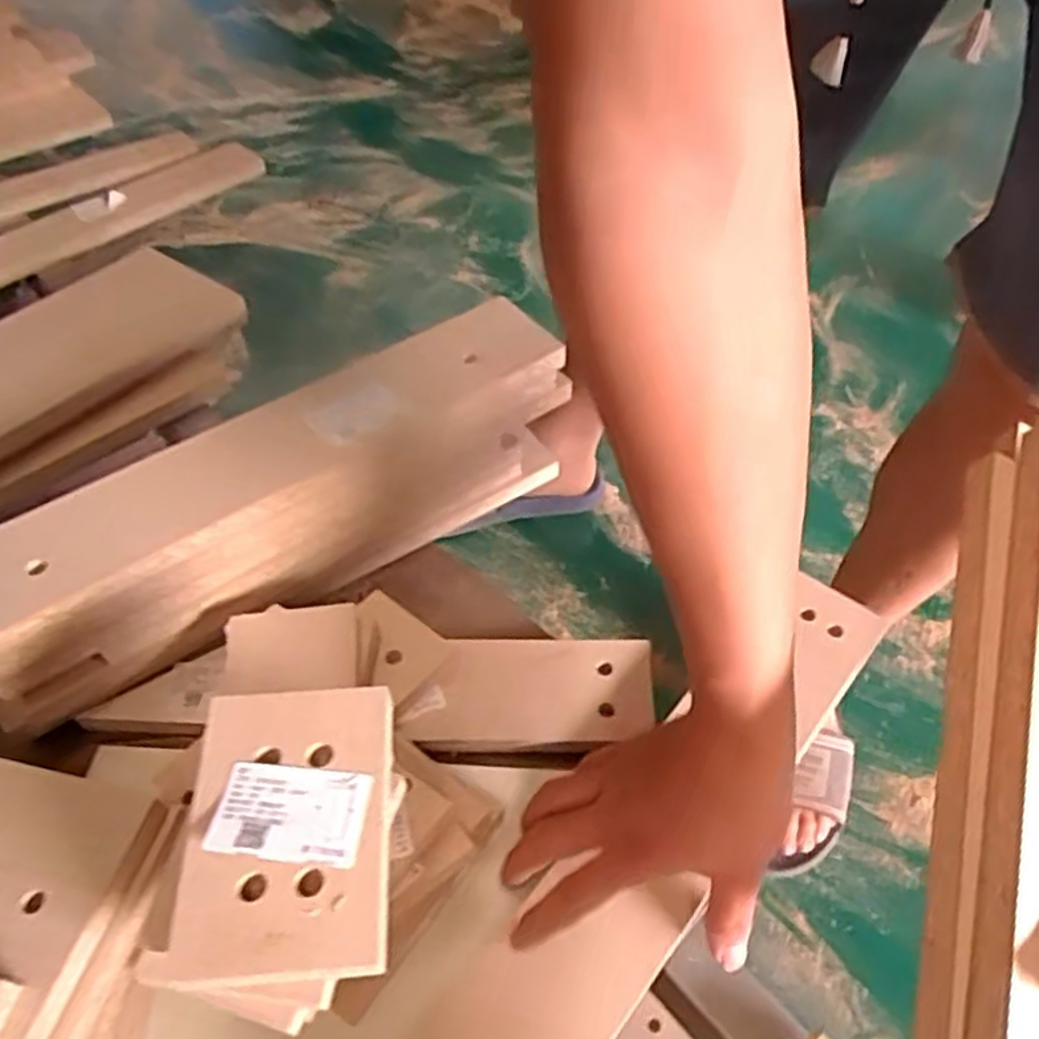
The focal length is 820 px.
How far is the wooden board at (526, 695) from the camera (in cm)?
56.2
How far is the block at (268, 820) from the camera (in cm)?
33.7
